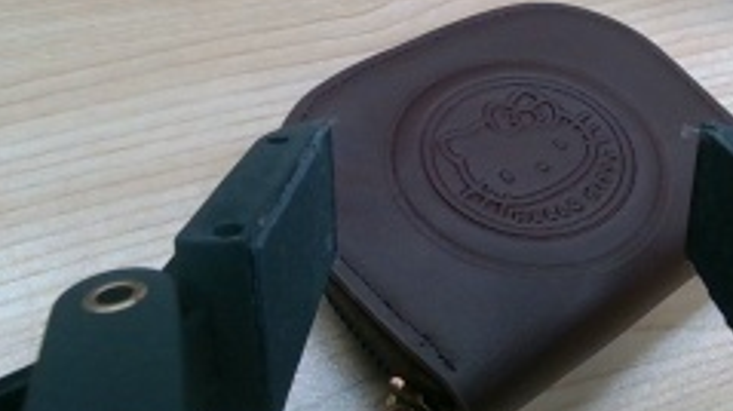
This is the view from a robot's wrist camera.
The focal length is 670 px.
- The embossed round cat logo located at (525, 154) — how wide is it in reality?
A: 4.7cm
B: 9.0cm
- A: 4.7cm
